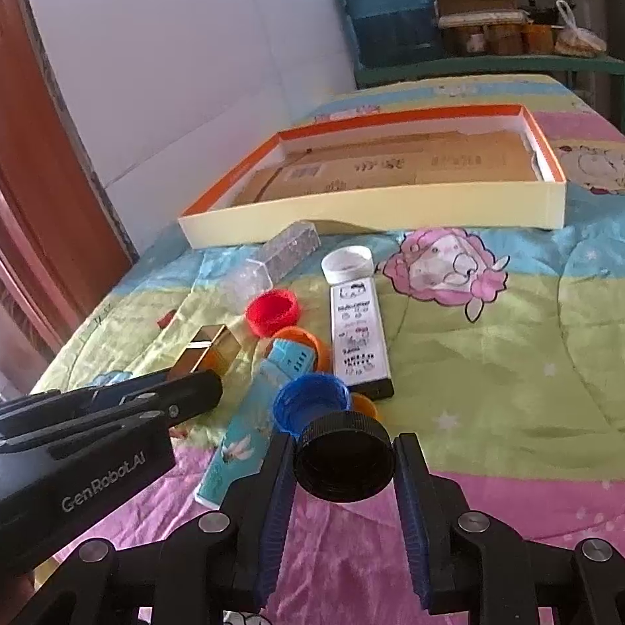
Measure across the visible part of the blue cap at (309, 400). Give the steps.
Real span ~ 3.1 cm
Endpoints: (274, 420), (343, 382)
Span in pixels = sqrt((343 - 274)**2 + (420 - 382)**2) = 79 px
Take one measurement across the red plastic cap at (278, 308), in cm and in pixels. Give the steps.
Real span ~ 3.1 cm
Endpoints: (249, 325), (296, 299)
Span in pixels = sqrt((296 - 249)**2 + (325 - 299)**2) = 54 px
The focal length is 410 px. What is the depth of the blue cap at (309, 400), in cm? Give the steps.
Distance from the camera = focal length * real span / span in pixels = 410 * 3.1 / 79 = 16.1 cm
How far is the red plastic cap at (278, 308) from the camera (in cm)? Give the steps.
Distance from the camera = focal length * real span / span in pixels = 410 * 3.1 / 54 = 23.5 cm
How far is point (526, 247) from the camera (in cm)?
23.0
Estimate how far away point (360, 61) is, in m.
1.029
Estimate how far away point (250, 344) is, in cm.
22.5
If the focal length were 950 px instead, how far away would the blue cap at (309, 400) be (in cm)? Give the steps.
Distance from the camera = focal length * real span / span in pixels = 950 * 3.1 / 79 = 37.3 cm
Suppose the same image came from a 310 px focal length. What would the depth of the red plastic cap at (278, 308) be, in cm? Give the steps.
Distance from the camera = focal length * real span / span in pixels = 310 * 3.1 / 54 = 17.8 cm
